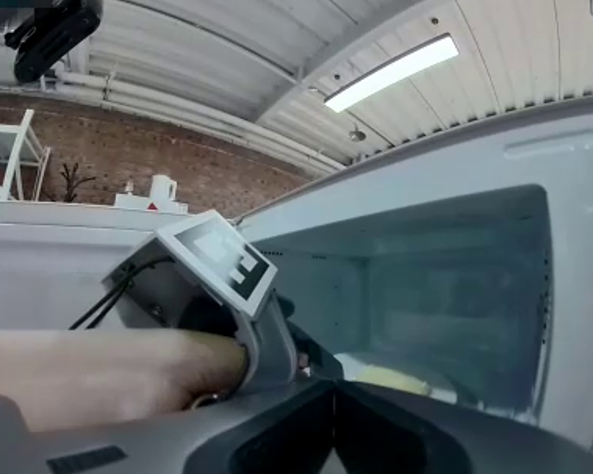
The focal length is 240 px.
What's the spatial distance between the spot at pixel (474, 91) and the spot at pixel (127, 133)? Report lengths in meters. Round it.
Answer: 3.23 m
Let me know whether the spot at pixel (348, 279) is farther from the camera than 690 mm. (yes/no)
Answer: No
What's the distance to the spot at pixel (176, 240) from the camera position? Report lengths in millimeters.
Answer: 115 mm
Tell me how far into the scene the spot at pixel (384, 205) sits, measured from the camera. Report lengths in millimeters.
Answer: 113 mm
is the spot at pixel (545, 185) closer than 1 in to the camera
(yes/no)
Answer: No
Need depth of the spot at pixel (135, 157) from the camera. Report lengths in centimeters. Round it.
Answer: 195 cm
